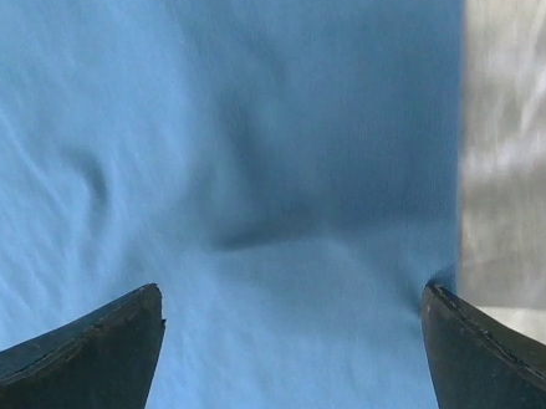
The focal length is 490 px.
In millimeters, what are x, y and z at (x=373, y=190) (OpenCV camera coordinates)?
(28, -4, 135)

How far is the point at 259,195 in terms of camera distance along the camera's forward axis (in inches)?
5.84

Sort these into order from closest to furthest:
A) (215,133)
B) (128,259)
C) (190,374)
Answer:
(215,133) < (128,259) < (190,374)

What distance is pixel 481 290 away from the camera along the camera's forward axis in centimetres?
13.8

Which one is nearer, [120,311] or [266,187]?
[120,311]

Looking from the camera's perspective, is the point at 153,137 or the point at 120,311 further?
the point at 153,137

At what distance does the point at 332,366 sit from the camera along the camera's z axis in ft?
0.56

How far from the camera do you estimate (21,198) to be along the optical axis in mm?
185

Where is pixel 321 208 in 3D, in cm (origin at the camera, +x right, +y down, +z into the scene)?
(1.4, 0.1, 14.3)

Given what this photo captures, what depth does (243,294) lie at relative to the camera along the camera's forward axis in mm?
170

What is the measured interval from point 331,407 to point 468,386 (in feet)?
0.30

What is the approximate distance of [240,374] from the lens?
0.19 metres

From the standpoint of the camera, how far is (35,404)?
0.269ft

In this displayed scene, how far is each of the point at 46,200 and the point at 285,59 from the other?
10.6cm

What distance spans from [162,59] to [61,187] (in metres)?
0.07

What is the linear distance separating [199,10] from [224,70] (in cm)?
1.5

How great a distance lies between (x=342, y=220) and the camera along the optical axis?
0.468ft

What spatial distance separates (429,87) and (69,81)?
0.10 m

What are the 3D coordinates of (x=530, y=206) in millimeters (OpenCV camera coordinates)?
(67, 1, 123)

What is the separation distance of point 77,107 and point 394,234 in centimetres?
10.4

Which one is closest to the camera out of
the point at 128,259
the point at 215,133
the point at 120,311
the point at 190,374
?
the point at 120,311

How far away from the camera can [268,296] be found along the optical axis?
16.6 centimetres

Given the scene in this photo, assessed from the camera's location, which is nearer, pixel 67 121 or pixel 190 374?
pixel 67 121
